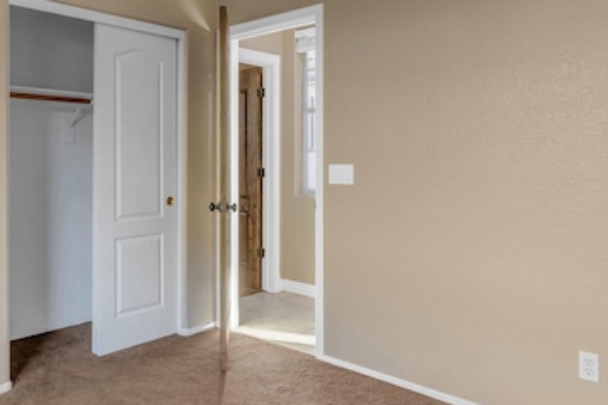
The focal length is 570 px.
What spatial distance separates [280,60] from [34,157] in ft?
8.32

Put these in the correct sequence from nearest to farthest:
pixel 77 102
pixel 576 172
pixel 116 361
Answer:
pixel 576 172, pixel 116 361, pixel 77 102

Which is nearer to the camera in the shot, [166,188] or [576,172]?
[576,172]

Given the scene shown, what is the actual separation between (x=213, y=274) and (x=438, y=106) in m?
2.00

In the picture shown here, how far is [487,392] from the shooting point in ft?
9.50

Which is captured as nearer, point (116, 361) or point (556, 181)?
point (556, 181)

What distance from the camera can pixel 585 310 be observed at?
2.63 meters

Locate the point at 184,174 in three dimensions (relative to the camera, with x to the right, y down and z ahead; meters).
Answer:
(-0.83, -0.19, 3.87)

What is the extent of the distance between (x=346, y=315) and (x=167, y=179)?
4.90 feet

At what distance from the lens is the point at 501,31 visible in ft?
9.27

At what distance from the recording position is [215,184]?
4101mm

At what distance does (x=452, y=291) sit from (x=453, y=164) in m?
0.65

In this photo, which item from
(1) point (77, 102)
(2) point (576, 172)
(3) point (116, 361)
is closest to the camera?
(2) point (576, 172)

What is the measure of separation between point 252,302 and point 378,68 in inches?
103

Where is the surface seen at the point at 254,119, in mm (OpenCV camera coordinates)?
(-484, -779, 5394)

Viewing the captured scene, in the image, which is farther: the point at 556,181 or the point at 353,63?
the point at 353,63

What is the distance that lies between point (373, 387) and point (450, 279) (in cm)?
73

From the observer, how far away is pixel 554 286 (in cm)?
270

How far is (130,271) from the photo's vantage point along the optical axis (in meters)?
3.57

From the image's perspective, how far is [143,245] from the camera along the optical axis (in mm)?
3662

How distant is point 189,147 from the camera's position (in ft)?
12.8

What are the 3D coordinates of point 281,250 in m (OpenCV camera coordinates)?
(-0.23, 0.48, 5.60)

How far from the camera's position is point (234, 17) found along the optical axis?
3959 millimetres
